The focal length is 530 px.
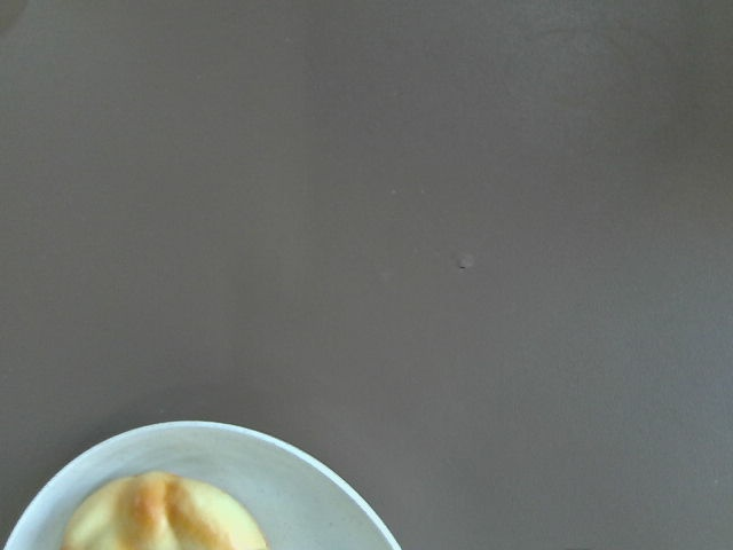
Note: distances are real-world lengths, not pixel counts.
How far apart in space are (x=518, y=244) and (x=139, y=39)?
8.52 inches

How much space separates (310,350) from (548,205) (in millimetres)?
122

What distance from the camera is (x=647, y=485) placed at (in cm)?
21.1

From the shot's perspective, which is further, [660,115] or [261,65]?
[261,65]

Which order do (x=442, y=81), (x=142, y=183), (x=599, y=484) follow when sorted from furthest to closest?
(x=142, y=183), (x=442, y=81), (x=599, y=484)

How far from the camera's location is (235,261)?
0.252 m

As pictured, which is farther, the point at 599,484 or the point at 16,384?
the point at 16,384

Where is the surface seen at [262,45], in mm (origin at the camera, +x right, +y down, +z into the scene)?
(-51, -112, 259)

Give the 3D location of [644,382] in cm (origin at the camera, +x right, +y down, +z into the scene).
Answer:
(11.2, 4.4, 21.5)

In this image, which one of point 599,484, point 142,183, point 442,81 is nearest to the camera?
point 599,484

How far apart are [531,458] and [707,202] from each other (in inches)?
5.02

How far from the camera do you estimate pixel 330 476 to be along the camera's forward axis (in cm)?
22.1

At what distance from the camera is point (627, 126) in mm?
224

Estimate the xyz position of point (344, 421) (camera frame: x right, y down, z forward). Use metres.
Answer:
(-0.011, 0.066, 0.236)

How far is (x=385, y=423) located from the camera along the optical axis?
9.15 inches

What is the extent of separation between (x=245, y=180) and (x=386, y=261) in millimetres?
80

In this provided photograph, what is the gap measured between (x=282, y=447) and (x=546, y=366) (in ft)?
0.380

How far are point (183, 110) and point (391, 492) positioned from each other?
0.675 ft

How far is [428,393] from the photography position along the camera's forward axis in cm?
23.0

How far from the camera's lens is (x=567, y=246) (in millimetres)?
225

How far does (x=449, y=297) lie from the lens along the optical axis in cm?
23.2

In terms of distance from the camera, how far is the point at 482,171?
234 mm

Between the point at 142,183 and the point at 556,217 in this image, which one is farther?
the point at 142,183
